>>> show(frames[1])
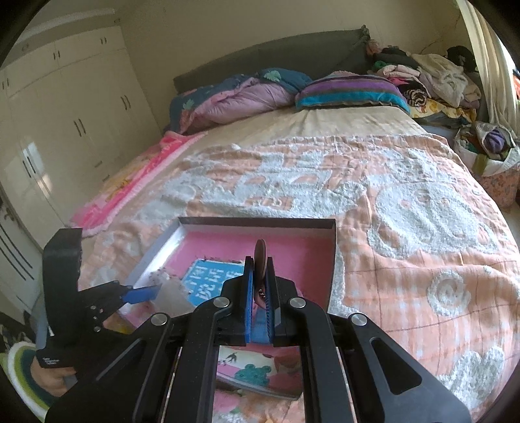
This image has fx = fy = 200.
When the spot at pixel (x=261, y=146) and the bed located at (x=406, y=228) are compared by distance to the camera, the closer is the bed located at (x=406, y=228).
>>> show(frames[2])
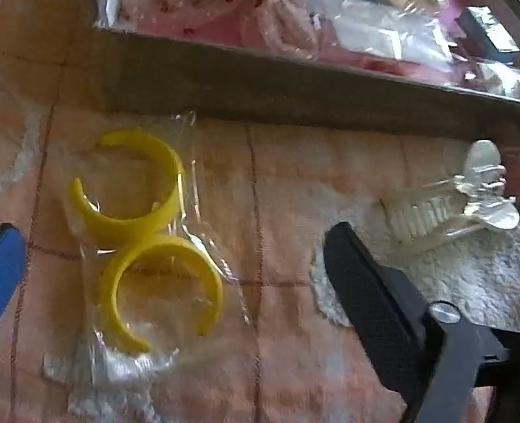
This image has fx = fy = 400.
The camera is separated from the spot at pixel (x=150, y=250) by 0.11 m.
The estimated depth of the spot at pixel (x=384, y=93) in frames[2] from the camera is 0.14 m.
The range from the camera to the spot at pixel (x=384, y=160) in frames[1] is 0.40 m.
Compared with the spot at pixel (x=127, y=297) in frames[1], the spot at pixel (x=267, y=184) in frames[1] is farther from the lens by 0.28 m.
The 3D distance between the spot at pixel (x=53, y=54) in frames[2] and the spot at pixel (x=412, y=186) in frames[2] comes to 0.17 m.
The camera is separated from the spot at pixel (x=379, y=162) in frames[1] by 0.40 m.
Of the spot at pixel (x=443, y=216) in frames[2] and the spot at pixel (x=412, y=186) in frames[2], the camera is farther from the spot at pixel (x=412, y=186) in frames[2].
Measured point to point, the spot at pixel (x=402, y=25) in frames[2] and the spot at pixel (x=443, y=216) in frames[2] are 0.10 m apart.
